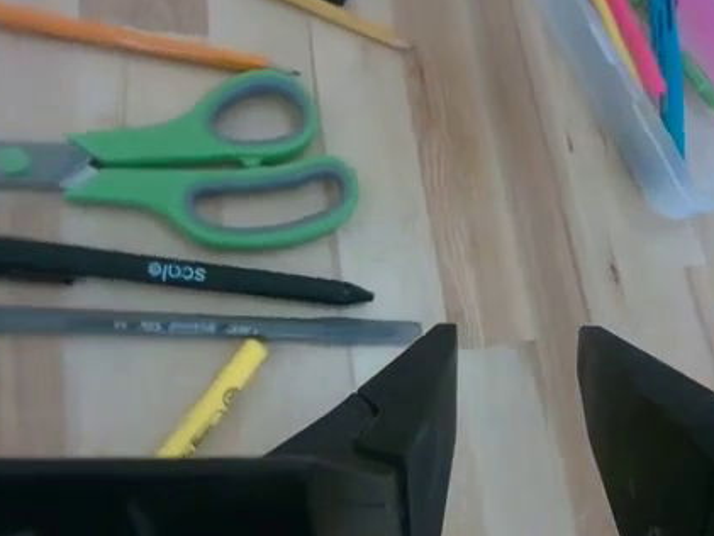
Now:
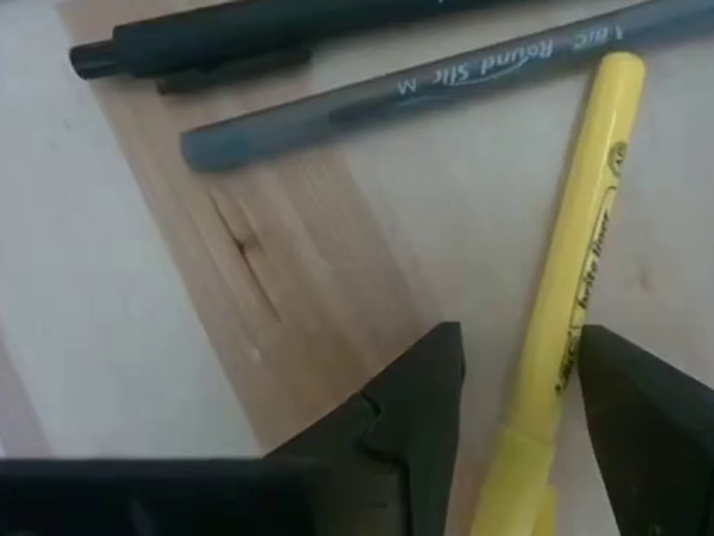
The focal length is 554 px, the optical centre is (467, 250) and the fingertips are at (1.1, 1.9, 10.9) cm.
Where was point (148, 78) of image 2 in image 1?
out of view
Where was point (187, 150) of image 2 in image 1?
out of view
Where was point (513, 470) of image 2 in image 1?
out of view
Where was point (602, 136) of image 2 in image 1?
[227, 382]
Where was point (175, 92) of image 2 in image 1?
out of view
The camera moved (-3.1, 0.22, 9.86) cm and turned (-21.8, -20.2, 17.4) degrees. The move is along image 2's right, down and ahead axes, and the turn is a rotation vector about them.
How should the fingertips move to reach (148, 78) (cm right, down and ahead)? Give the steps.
In image 1: out of view, so can't triangulate
Depth: about 9.8 cm
Right of the camera = (x - centre x) * depth / focal length = (148 - 467) * 9.8 / 554 = -5.6 cm
Down from the camera = (y - centre y) * depth / focal length = (78 - 250) * 9.8 / 554 = -3.0 cm
From the fingertips = (right, down, depth) - fingertips = (-5.6, -3.0, 9.8) - (1.1, 1.9, 10.9) = (-6.7, -4.9, -1.1) cm
Between the fingers? no
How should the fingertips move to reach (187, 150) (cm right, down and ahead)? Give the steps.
In image 1: out of view, so can't triangulate
Depth: about 9.6 cm
Right of the camera = (x - centre x) * depth / focal length = (187 - 467) * 9.6 / 554 = -4.9 cm
Down from the camera = (y - centre y) * depth / focal length = (150 - 250) * 9.6 / 554 = -1.7 cm
From the fingertips = (right, down, depth) - fingertips = (-4.9, -1.7, 9.6) - (1.1, 1.9, 10.9) = (-6.0, -3.6, -1.3) cm
Between the fingers? no
